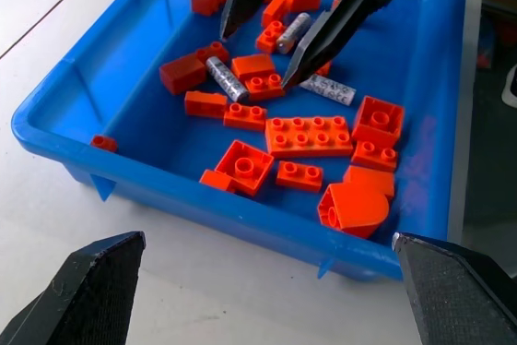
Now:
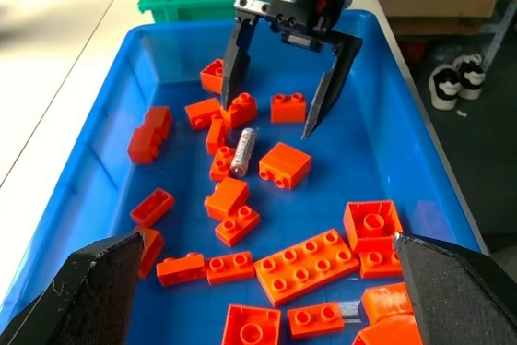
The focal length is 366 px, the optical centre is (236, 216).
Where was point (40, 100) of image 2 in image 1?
out of view
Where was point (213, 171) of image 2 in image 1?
[260, 38]
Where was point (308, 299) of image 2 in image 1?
[300, 159]
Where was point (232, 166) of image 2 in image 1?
[279, 40]
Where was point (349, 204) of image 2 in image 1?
[366, 97]
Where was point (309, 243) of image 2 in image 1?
[318, 118]
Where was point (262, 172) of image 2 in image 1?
hidden
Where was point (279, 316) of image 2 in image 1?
[271, 161]
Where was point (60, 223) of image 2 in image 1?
[119, 21]
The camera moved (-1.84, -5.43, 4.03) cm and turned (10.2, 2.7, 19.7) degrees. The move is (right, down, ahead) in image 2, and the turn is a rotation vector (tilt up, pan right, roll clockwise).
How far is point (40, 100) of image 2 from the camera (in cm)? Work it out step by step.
Match in image 1: out of view, so can't triangulate
Depth ≈ 34.1 cm
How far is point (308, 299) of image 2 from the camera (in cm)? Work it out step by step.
Match in image 1: (300, 159)
Lens distortion: small
Without the rotation = (300, 159) rotated by (-10.2, -2.7, -19.7) degrees = (270, 209)
Disparity in y = 209 − 299 = -90 px
Pixels from centre = 209 − 216 = -7 px
Depth = (focal length × move down − pixels from centre × move ahead) ÷ disparity = (366 × (-5.43) − (-7) × 4.03) ÷ (-90) = (-1987.38 − (-28.21)) ÷ (-90) = -1959.17 ÷ (-90) = 21.8 cm
